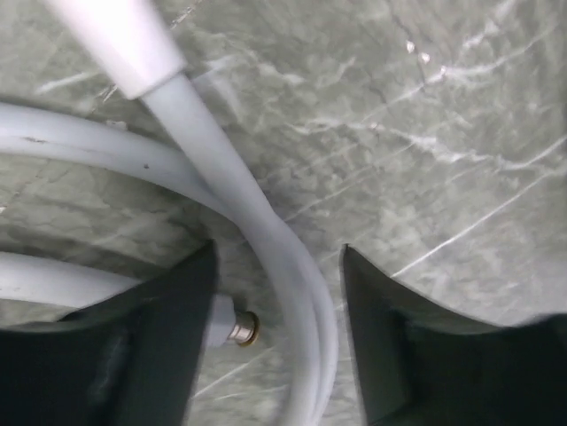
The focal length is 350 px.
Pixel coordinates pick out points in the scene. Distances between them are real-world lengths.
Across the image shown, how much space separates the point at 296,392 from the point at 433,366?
15.9 centimetres

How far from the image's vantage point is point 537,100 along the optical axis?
19.8cm

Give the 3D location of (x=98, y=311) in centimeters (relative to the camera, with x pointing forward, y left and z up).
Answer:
(8.0, 4.4, -2.3)

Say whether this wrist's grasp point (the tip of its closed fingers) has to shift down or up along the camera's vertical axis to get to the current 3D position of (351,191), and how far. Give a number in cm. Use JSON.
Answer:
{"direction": "up", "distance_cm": 2.8}

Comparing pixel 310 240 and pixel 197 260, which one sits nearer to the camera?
pixel 197 260

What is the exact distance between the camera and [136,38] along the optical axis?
0.094 m

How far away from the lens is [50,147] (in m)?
0.101

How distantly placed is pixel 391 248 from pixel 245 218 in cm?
10.4

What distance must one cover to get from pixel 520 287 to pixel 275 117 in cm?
27.7

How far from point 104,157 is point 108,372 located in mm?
70

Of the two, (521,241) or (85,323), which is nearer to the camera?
(85,323)

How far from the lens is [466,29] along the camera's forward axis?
0.513ft

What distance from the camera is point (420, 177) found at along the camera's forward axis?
0.186 metres

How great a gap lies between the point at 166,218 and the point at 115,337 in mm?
77

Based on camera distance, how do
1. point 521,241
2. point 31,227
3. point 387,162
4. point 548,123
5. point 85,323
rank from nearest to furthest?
point 85,323 → point 31,227 → point 387,162 → point 548,123 → point 521,241

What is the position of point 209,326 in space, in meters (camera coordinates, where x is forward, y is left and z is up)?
(0.141, 0.033, -0.047)

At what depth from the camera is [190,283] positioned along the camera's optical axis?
0.361 ft

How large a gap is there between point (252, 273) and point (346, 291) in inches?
2.08

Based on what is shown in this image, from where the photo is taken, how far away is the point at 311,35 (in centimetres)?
12.9

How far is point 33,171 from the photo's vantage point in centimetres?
11.1

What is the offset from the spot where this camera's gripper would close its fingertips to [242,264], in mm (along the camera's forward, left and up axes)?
(13, 17, -6)

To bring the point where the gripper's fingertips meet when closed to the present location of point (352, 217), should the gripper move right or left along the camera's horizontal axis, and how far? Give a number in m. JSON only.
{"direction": "right", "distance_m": 0.037}

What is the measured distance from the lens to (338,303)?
0.668ft

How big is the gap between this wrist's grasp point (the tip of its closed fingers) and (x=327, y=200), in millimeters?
37

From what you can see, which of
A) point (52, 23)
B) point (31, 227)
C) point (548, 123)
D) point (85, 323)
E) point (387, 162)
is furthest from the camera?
point (548, 123)

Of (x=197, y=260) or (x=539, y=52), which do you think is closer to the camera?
(x=197, y=260)

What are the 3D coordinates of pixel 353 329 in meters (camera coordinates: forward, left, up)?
(0.117, -0.021, -0.040)
